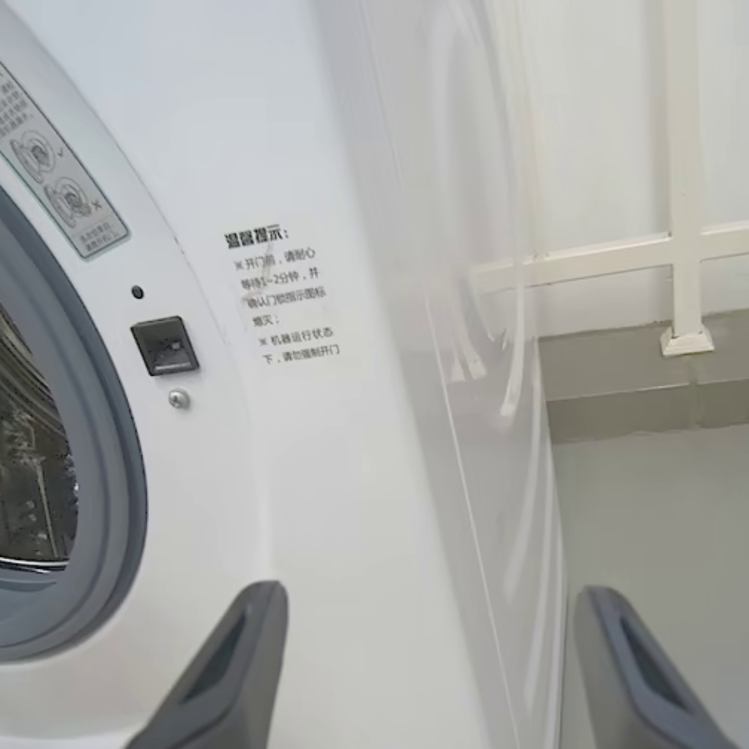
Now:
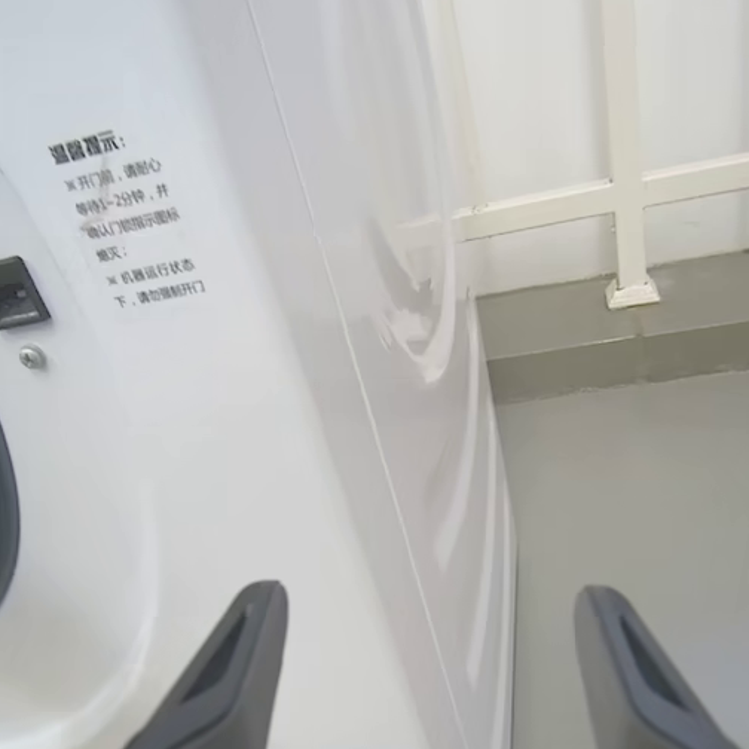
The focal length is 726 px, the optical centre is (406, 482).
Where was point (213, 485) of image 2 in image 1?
[326, 514]
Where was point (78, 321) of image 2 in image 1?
[227, 372]
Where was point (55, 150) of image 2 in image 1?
[230, 237]
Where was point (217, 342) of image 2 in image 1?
[345, 395]
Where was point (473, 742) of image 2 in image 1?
out of view
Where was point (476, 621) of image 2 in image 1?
[533, 651]
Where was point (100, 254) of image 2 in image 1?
[255, 320]
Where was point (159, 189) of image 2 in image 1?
[311, 271]
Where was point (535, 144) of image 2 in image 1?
[597, 198]
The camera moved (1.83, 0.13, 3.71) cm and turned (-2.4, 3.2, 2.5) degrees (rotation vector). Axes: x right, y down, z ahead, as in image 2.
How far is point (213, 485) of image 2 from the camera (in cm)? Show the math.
Same point in image 1: (326, 514)
Lens distortion: small
Corrected for the turn = (326, 514) rotated by (2.4, -3.2, -2.5) degrees = (286, 488)
Parallax in x = 286 - 213 = 73 px
Pixels from centre = 286 - 406 = -120 px
Depth = (focal length × move right - pixels from centre × move ahead) / parallax = (726 × 1.83 - (-120) × 3.71) / 73 = (1328.58 - (-445.2)) / 73 = 1773.78 / 73 = 24.3 cm
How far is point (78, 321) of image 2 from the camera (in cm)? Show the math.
Same point in image 1: (227, 372)
Lens distortion: small
Corrected for the turn = (227, 372) rotated by (2.4, -3.2, -2.5) degrees = (176, 348)
Parallax in x = 176 - 78 = 98 px
Pixels from centre = 176 - 406 = -230 px
Depth = (focal length × move right - pixels from centre × move ahead) / parallax = (726 × 1.83 - (-230) × 3.71) / 98 = (1328.58 - (-853.3)) / 98 = 2181.88 / 98 = 22.3 cm
